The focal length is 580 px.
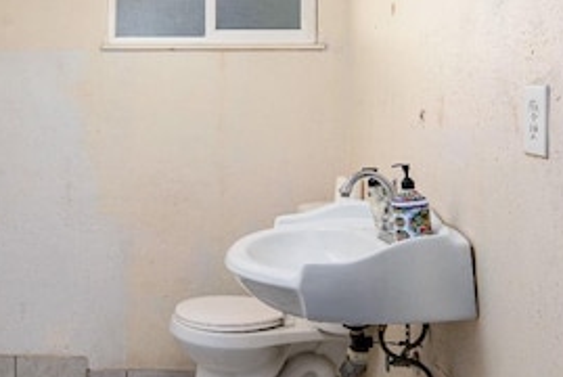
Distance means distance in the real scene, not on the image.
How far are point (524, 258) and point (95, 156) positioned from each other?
174 cm

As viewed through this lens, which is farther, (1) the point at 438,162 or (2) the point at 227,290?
(2) the point at 227,290

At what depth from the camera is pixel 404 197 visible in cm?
151

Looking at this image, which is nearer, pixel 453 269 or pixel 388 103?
pixel 453 269

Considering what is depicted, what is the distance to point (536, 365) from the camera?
116 cm

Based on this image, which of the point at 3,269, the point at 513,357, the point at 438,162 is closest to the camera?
the point at 513,357

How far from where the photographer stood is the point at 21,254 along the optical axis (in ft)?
7.87

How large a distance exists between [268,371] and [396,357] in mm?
675

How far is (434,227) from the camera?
1.53 metres

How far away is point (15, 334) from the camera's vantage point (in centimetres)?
244

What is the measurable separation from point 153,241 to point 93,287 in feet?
1.07

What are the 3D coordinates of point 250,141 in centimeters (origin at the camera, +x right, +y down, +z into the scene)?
(-15, -21, 248)

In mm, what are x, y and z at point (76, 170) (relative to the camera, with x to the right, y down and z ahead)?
(-882, -78, 2387)

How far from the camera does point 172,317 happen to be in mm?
2381

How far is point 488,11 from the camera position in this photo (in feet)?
4.11

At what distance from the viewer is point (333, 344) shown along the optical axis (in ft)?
7.33

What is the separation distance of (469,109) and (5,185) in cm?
188

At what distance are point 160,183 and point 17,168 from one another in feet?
2.01

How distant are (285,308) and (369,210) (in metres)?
0.51

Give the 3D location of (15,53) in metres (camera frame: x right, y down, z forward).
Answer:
(-1.13, -0.57, 2.28)

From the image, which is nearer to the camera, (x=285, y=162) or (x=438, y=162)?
(x=438, y=162)

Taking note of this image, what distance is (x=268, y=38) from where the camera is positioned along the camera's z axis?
247 cm

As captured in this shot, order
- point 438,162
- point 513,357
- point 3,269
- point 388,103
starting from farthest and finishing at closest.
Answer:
1. point 3,269
2. point 388,103
3. point 438,162
4. point 513,357
